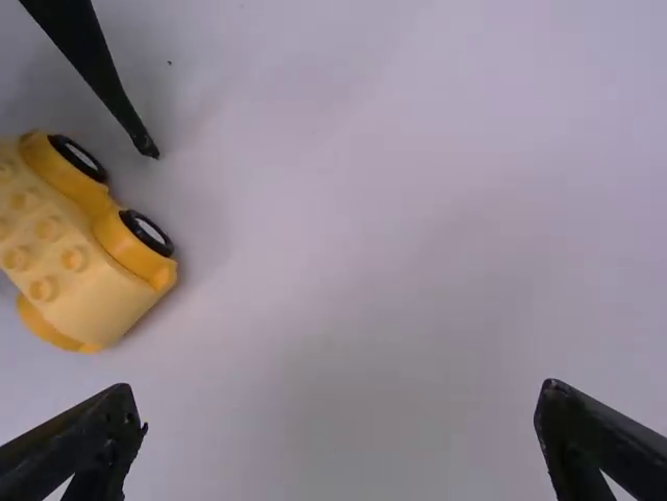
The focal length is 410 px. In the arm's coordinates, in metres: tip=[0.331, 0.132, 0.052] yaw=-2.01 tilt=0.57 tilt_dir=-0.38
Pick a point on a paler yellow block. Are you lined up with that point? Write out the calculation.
Paler yellow block: at (89, 261)
Spot straight below the gripper: (346, 356)
Gap right in the image ≈ -0.096 m
Gap up in the image ≈ 0.040 m
Image right, in the arm's axes = (cos(yaw), sin(yaw)) = (cos(-2.01), sin(-2.01)) = (-0.425, -0.905)
Image up, in the arm's axes = (-sin(yaw), cos(yaw)) = (0.905, -0.425)
Move = gap right · image right + gap up · image up = -0.096 · (-0.425, -0.905) + 0.040 · (0.905, -0.425) = (0.077, 0.070) m
Target = tip + move = (0.331, 0.132) + (0.077, 0.070) = (0.408, 0.202) m
Length of the move = √(0.077² + 0.070²) = 0.104 m
Lined up (within 0.02 m)? 0.104 ≥ 0.02, so no
